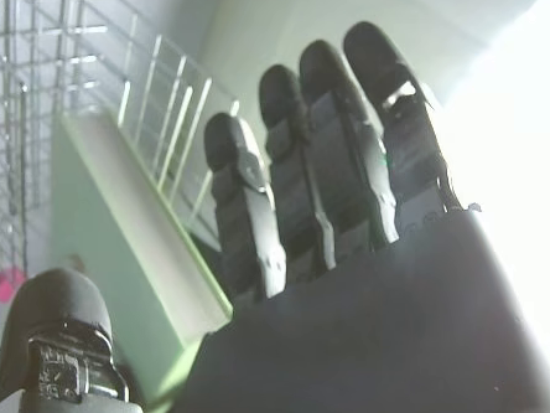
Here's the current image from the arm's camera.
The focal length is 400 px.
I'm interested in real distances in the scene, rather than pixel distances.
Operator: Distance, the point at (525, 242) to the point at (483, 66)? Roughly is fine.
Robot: 7 inches
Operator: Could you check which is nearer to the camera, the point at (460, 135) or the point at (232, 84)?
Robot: The point at (460, 135)
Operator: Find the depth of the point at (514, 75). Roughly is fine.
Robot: 14 inches
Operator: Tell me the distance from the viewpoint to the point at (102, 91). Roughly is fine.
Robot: 14 inches
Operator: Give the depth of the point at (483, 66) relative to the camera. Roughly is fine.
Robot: 14 inches
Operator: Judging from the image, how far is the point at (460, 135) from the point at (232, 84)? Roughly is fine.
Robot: 10 inches
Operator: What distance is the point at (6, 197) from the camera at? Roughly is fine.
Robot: 14 inches
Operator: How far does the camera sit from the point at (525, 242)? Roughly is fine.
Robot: 16 inches
